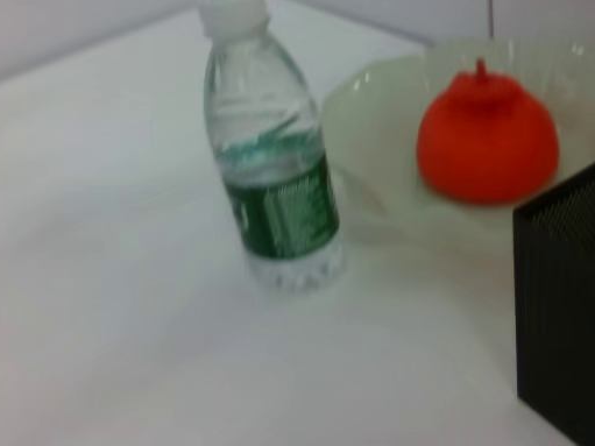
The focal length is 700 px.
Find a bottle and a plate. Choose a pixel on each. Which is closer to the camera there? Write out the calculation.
Bottle: at (262, 125), depth ≈ 34.9 cm
Plate: at (586, 84), depth ≈ 46.7 cm
Compare the depths: 34.9 < 46.7
Closer: bottle
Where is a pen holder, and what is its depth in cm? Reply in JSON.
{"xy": [586, 320], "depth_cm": 25.4}
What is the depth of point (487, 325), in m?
0.365
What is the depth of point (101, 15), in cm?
82.2
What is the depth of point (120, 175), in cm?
56.5
